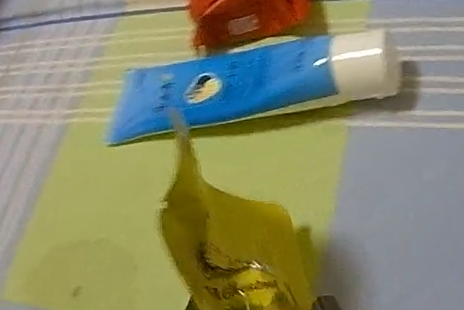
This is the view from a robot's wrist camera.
Operator: If the white cap at x=365, y=66 tows the yellow snack pouch behind it, which way is the pair heading in the image, right or left?
Robot: right
Operator: From the camera's spot, on which side of the yellow snack pouch should I tell someone to look for the white cap at x=365, y=66, right or left?
Robot: right
Operator: If pixel size alone were used to judge real size, would that method overestimate or underestimate the red packet at x=252, y=4 relative to the yellow snack pouch?
Robot: underestimate
